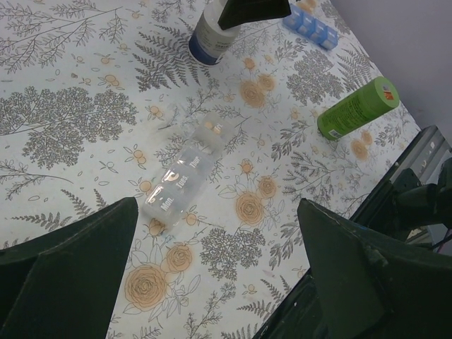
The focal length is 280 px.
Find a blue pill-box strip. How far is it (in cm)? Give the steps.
Pixel: (300, 22)
Endpoints: (306, 37), (316, 19)
Span in pixels = sqrt((316 - 306)^2 + (37 - 19)^2) = 21 px
Physical span ≈ 3.7 cm
Depth = focal length * physical span / span in pixels = 280 * 3.7 / 21 = 49.3 cm
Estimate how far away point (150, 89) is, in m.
0.332
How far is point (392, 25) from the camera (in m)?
0.580
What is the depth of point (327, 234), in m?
0.111
